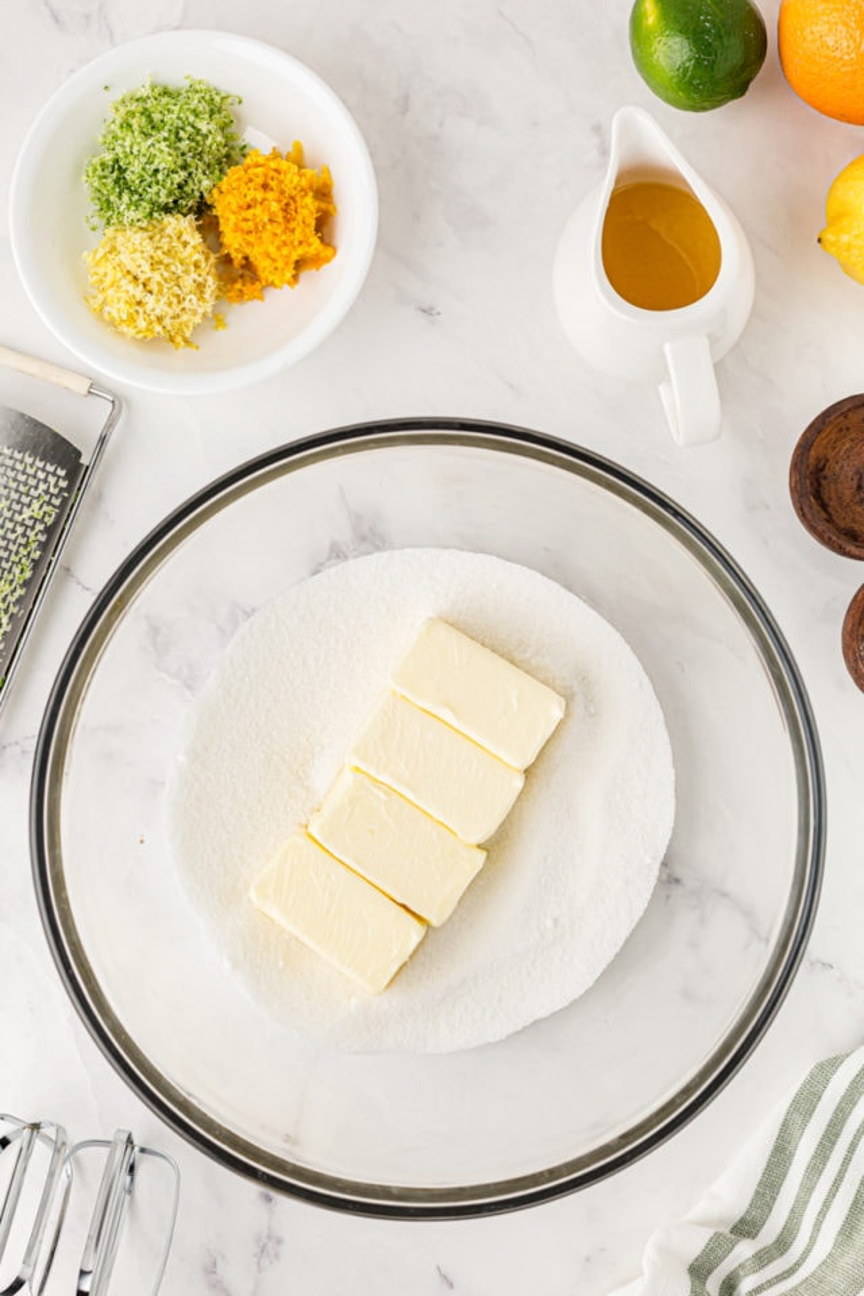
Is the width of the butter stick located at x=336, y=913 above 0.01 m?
Yes

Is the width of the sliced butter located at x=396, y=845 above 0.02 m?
Yes

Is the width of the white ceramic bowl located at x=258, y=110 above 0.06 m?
Yes

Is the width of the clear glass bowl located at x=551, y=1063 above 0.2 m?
Yes

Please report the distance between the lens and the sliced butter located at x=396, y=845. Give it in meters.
About 0.595 m.

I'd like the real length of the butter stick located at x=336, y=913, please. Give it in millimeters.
Looks like 59 mm.

